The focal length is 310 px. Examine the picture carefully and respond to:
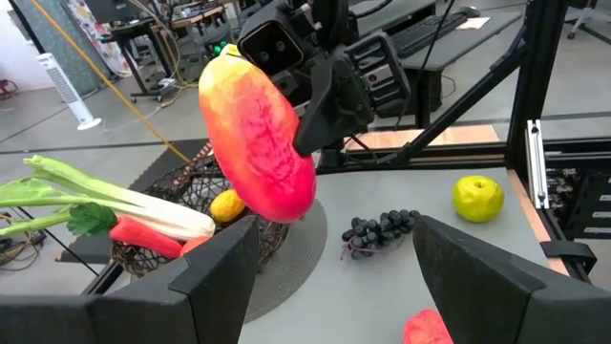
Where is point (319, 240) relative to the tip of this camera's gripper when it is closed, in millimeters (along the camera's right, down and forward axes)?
(10, 95, 433)

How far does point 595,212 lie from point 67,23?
6453 millimetres

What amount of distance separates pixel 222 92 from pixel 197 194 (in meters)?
0.55

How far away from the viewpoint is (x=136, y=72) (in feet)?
15.04

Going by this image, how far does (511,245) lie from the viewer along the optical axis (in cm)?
45.7

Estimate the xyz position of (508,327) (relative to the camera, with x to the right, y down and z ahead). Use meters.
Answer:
(0.041, 0.031, 0.062)

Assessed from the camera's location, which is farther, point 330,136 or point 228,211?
point 228,211

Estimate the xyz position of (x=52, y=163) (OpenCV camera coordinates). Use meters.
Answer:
(-0.402, -0.017, 0.481)

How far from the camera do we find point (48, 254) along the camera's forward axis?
211.8 centimetres

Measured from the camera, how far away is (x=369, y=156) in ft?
2.27

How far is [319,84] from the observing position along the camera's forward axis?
22.4 centimetres

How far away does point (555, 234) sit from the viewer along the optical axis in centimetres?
46.1

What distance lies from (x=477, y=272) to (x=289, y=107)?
0.16 meters

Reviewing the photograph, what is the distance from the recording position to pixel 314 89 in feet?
0.73

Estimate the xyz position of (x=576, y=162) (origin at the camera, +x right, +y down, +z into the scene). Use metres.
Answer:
(0.491, -0.022, 0.559)

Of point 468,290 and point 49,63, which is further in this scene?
point 49,63

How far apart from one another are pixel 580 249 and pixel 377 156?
14.80 inches

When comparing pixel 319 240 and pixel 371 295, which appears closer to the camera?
pixel 371 295

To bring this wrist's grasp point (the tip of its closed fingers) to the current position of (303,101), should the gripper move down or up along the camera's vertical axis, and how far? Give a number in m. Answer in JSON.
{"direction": "up", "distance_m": 0.083}

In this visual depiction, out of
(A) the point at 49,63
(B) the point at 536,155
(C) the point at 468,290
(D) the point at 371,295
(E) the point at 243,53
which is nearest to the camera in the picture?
(C) the point at 468,290

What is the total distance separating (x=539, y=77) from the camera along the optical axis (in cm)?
48.7

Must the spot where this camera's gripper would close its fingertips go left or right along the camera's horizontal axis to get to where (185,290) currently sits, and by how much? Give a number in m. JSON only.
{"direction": "left", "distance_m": 0.033}

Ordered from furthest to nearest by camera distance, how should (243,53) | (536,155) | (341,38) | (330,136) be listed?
(536,155) → (341,38) → (243,53) → (330,136)

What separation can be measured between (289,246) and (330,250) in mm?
76

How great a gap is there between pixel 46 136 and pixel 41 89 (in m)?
2.16

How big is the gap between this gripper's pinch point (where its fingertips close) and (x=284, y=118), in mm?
106

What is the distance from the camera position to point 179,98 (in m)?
4.34
